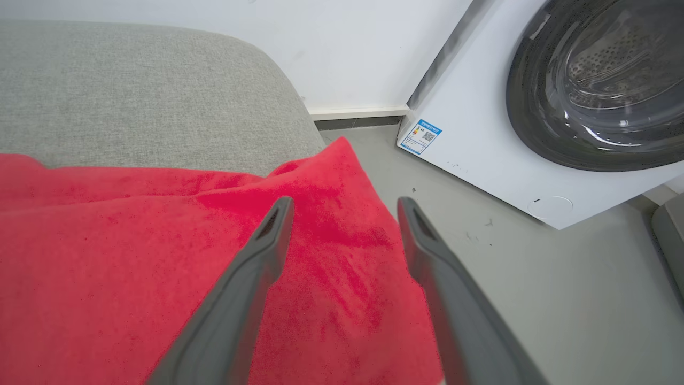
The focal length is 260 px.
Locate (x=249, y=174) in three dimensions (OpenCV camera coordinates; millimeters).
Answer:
(-60, -10, 173)

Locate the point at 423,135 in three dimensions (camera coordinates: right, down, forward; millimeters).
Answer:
(257, -167, 802)

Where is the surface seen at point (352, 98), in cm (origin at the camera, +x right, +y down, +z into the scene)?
(3.3, -24.7, 70.5)

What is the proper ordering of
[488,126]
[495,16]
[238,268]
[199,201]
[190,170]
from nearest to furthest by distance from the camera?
[238,268]
[199,201]
[190,170]
[495,16]
[488,126]

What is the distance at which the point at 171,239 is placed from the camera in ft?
0.391

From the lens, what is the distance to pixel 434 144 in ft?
2.669

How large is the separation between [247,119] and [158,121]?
6.4 centimetres

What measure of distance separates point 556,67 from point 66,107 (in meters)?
0.729

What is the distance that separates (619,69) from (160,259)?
0.785 meters

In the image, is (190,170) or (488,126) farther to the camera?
(488,126)

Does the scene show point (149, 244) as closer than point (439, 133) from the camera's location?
Yes

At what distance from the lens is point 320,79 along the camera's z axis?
1.999ft

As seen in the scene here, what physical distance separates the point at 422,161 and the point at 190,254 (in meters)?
0.851

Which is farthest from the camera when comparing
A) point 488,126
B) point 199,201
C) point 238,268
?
point 488,126

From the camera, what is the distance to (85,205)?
0.114m

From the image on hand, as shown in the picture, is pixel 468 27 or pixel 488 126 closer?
pixel 468 27

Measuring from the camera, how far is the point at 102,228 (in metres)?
0.110

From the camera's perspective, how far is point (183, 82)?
0.217m

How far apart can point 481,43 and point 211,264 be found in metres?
0.678

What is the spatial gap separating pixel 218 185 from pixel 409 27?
0.618 metres

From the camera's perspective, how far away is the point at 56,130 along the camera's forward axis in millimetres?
151

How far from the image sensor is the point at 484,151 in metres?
0.763

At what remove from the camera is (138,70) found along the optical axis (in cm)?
20.5
